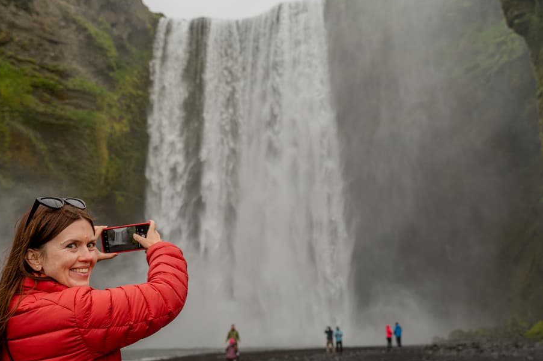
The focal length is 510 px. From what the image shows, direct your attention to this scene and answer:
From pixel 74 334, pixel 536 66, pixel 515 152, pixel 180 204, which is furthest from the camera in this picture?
pixel 180 204

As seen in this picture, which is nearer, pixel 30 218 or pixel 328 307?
pixel 30 218

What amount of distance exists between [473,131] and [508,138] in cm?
202

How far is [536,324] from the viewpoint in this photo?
23.9 metres

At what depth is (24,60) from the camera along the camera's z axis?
33.6 m

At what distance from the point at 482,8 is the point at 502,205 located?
13.1m

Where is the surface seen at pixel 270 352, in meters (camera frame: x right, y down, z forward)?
(-0.04, 7.07, 20.62)

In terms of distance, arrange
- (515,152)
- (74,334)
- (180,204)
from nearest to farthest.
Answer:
(74,334) < (515,152) < (180,204)

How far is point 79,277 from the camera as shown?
2.08 metres

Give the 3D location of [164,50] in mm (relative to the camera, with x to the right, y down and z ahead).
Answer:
(-8721, -10627, 41827)

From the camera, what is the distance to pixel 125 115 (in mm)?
37704

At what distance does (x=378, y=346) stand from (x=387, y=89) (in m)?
19.6

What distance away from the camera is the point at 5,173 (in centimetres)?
3184

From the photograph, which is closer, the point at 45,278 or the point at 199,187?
the point at 45,278

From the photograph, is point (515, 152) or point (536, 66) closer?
point (536, 66)

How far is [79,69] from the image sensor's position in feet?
118

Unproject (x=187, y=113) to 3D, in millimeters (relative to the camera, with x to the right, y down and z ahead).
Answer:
(-6495, -5153, 39454)

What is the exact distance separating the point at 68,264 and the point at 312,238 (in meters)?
32.2

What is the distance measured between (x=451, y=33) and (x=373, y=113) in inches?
277

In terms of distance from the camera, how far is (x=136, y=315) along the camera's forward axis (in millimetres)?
1937

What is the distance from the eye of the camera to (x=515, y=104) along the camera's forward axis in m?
30.7

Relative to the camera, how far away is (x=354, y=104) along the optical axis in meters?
36.7

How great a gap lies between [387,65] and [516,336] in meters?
20.9
